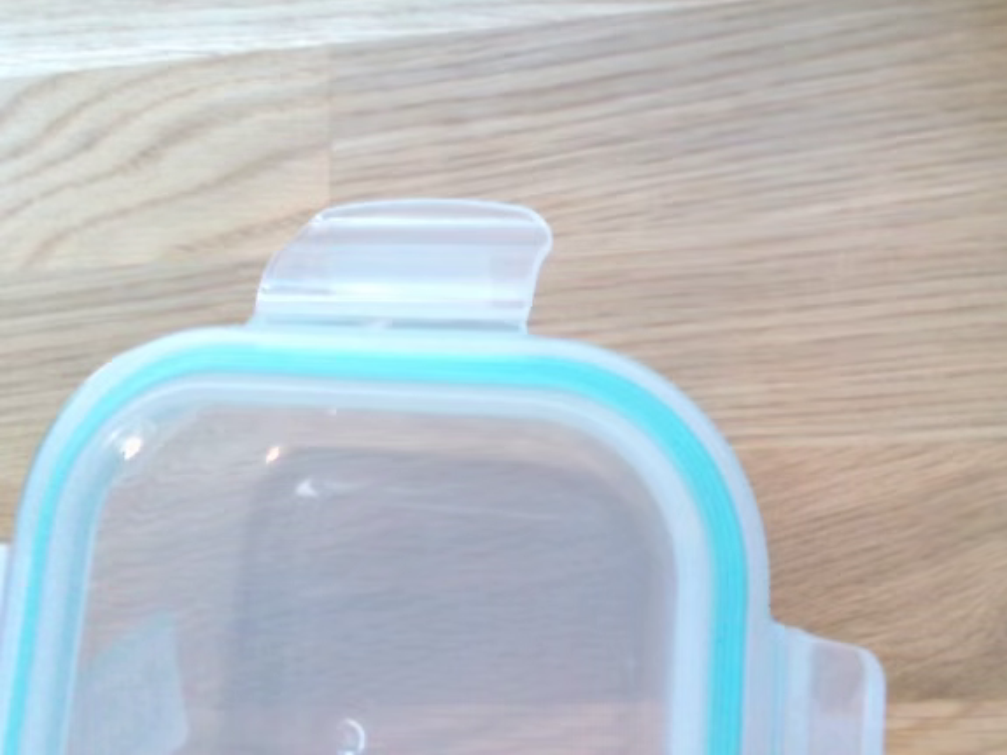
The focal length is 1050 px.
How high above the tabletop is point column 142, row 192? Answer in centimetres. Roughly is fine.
0 cm
